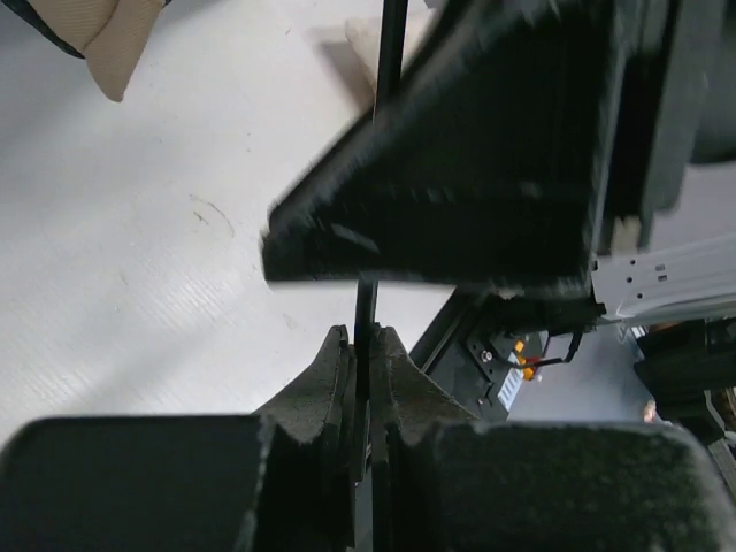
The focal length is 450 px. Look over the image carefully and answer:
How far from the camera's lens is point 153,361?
0.326 meters

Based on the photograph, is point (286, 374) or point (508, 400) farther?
point (508, 400)

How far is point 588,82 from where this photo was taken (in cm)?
9.7

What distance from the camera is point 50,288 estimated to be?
296 mm

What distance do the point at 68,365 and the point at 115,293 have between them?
56 mm

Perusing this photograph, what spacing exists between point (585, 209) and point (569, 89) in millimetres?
27

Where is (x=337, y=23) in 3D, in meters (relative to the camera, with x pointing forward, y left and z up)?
(0.529, 0.039, 0.307)

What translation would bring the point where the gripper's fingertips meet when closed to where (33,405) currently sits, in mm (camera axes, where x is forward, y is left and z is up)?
(128, 208, -59)

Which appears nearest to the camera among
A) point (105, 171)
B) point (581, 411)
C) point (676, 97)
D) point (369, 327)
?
point (676, 97)

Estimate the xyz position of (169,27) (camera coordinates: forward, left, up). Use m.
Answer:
(0.393, 0.177, 0.226)

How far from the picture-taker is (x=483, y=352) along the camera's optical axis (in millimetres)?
558

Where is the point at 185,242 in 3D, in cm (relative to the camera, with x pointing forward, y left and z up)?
(35.9, 14.7, 3.3)

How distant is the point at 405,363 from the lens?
10.5cm

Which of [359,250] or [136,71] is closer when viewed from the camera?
[359,250]

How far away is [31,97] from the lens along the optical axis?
31.4cm

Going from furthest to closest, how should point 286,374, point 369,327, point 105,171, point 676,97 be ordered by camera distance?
point 286,374, point 105,171, point 369,327, point 676,97

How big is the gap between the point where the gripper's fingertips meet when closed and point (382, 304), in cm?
32.8

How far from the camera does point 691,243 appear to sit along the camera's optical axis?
0.412 m

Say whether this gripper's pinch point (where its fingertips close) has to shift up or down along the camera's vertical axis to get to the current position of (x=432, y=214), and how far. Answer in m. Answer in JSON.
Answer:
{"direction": "up", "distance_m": 0.034}

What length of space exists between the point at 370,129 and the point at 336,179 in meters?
0.014

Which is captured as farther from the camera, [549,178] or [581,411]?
[581,411]

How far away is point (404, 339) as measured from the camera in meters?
0.486

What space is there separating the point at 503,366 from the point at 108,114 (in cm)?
50.2

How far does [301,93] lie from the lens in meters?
0.469

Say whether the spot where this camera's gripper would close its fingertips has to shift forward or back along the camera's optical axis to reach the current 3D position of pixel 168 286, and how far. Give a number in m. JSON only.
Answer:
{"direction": "forward", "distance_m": 0.194}

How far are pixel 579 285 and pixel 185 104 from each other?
0.380 meters

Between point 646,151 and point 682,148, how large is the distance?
0.46 inches
